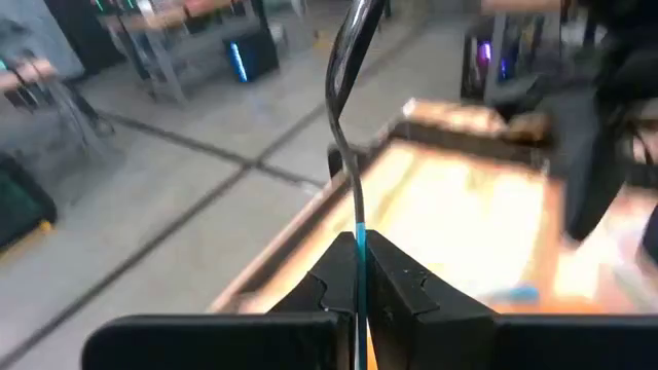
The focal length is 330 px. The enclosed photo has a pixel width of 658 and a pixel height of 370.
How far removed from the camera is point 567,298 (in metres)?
0.426

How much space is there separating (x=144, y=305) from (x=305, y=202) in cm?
98.6

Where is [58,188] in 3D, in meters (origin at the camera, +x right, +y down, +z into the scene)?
(-2.191, 0.002, 2.637)

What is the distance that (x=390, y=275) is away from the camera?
7.3 centimetres

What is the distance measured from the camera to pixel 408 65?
3334 millimetres

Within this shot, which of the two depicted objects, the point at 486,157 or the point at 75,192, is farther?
the point at 75,192

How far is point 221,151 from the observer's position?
265.5 centimetres

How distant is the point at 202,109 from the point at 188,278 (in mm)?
2182

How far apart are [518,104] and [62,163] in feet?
12.235

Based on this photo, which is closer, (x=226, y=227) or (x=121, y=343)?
(x=121, y=343)

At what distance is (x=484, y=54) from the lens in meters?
2.244

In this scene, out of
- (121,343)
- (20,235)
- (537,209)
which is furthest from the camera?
(20,235)

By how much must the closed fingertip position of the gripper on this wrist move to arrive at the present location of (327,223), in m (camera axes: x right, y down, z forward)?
(-0.017, 0.045, 0.499)

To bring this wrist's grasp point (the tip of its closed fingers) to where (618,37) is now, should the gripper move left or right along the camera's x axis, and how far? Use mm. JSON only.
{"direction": "right", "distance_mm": 130}

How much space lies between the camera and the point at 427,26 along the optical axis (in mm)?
4173

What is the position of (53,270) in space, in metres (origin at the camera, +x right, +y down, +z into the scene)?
(-1.625, 0.484, 1.926)

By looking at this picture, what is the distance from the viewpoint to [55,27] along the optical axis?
405.8 cm

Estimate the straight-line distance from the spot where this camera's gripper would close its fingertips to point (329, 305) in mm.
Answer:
50

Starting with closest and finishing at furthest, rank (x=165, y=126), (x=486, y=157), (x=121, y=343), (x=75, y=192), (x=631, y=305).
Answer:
(x=121, y=343), (x=631, y=305), (x=486, y=157), (x=75, y=192), (x=165, y=126)

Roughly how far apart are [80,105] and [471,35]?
10.337 feet

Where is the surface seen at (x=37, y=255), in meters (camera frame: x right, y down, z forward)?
(-1.844, 0.422, 2.064)

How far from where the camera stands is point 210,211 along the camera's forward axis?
82.74 inches

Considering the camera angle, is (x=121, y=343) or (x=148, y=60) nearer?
(x=121, y=343)

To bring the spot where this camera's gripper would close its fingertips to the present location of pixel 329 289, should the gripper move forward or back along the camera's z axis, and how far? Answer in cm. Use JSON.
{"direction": "back", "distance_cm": 4.3}

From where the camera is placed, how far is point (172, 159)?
2695 millimetres

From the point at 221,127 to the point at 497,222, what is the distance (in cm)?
281.3

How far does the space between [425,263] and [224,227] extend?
1.647 metres
